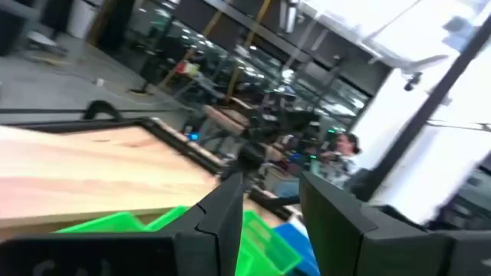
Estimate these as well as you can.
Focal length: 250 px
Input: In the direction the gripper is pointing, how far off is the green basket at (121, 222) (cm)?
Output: 17.3 cm
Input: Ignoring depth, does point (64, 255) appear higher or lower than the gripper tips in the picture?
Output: lower
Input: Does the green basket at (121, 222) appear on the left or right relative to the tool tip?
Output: left
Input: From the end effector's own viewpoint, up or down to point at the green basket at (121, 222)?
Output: down
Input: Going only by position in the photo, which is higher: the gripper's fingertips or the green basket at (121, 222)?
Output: the gripper's fingertips
